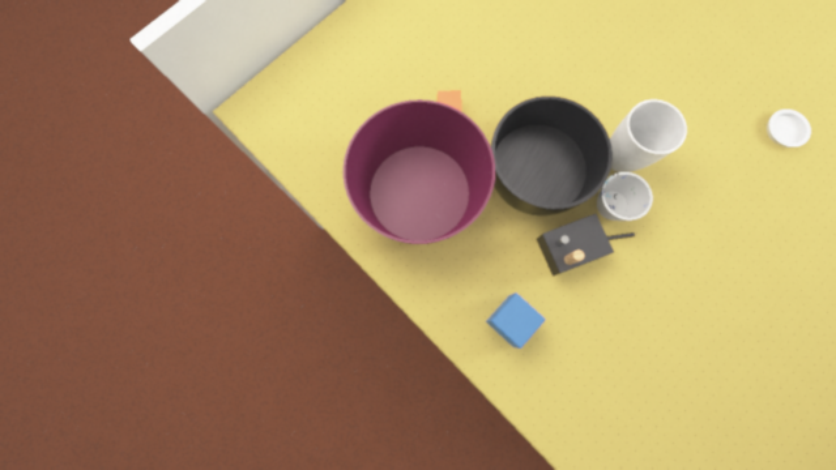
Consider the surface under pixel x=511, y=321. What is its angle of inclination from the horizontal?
0 deg.
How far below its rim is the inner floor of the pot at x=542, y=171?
2.4 inches.
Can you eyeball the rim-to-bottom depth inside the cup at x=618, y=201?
1.6 inches.
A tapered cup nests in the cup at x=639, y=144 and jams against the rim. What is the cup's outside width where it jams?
2.6 inches.
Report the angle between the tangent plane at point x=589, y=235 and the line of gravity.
90 deg.
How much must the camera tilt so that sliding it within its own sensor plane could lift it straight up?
78 deg.
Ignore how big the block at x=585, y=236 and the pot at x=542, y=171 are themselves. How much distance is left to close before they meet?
0.6 inches.
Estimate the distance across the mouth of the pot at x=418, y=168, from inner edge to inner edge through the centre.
6.9 inches.
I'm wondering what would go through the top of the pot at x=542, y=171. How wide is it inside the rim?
5.7 inches.
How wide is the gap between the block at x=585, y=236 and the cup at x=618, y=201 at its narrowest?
0.5 inches.
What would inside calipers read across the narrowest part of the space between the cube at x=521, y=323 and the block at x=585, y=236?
2.3 inches.
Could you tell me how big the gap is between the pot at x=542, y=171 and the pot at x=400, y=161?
0.4 inches.
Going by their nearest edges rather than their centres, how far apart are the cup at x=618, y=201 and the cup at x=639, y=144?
0.4 inches.
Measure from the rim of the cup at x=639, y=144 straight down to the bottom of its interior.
3.4 inches.
